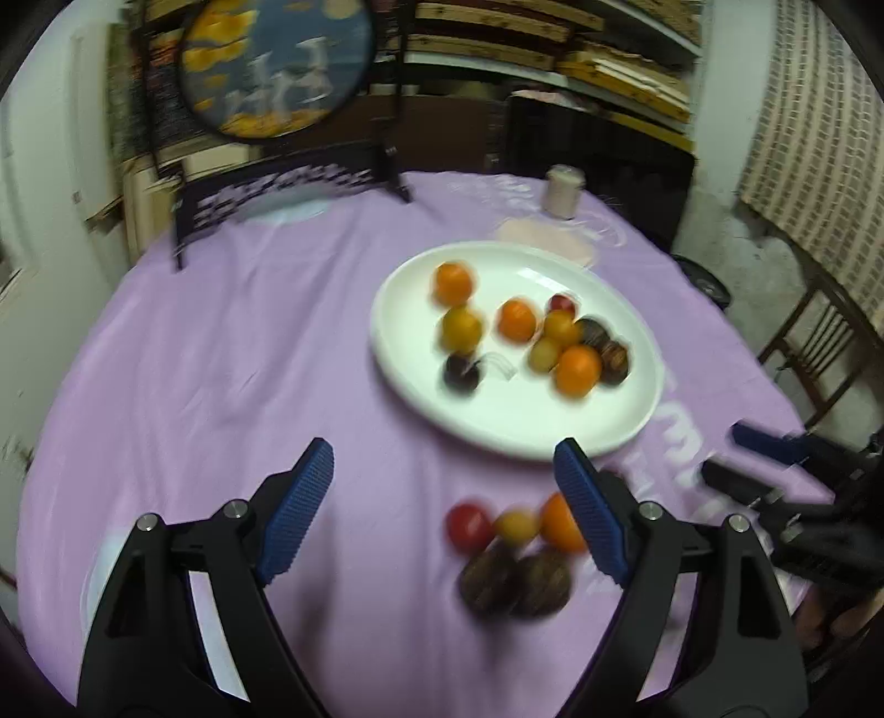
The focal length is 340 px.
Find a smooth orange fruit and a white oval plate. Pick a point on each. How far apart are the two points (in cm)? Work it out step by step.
Smooth orange fruit: at (578, 370), depth ~ 24.3 cm
White oval plate: at (520, 417), depth ~ 24.1 cm
Difference in the image plane ~ 5.8 cm
Depth difference = 24.3 - 24.1 = 0.2 cm
Straight-line distance = sqrt(difference in the image plane**2 + depth difference**2) = sqrt(5.8**2 + 0.2**2) = 5.8 cm
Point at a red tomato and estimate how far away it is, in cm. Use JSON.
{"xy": [468, 524], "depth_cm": 16.7}
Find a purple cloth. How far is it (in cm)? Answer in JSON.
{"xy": [207, 375], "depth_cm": 23.7}
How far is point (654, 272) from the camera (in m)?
0.44
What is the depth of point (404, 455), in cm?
21.7
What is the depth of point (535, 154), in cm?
107.1
